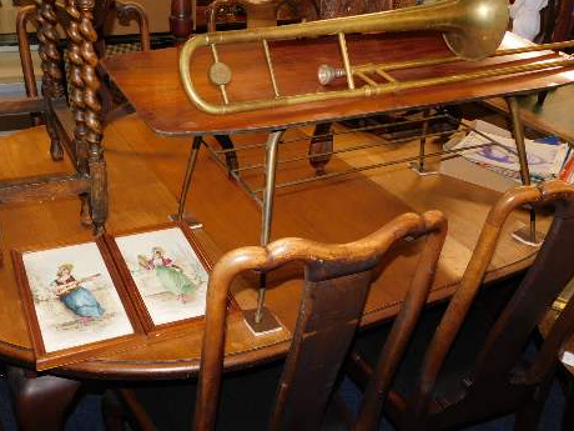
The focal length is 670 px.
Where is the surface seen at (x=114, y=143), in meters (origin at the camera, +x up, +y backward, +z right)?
(0.21, -1.94, -0.50)

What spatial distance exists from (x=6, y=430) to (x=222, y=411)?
94 cm

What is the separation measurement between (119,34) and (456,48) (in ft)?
8.46

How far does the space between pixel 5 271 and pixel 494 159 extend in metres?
1.31

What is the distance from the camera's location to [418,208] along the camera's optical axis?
1744 millimetres

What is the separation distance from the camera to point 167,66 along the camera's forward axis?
1350 mm

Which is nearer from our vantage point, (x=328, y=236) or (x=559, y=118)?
(x=328, y=236)

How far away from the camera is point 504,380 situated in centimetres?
147

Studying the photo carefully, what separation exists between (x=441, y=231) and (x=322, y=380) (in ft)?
1.03

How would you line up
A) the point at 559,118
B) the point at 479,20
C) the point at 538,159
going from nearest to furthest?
the point at 479,20 → the point at 538,159 → the point at 559,118

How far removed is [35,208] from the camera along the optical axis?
5.20 feet

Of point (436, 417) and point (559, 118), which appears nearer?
point (436, 417)

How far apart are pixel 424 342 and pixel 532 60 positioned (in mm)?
712

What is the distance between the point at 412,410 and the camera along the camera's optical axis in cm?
143

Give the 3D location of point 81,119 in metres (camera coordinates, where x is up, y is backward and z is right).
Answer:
(0.19, -1.35, -0.41)

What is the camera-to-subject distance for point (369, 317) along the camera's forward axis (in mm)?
1307

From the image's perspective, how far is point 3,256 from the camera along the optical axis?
1.39 m

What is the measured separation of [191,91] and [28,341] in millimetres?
516

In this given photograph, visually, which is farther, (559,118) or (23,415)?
(559,118)

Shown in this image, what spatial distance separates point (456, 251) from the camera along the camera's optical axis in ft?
5.07

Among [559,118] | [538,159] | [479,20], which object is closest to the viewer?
[479,20]

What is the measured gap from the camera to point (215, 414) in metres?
1.08

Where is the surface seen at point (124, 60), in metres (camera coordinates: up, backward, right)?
(0.31, -1.38, -0.33)
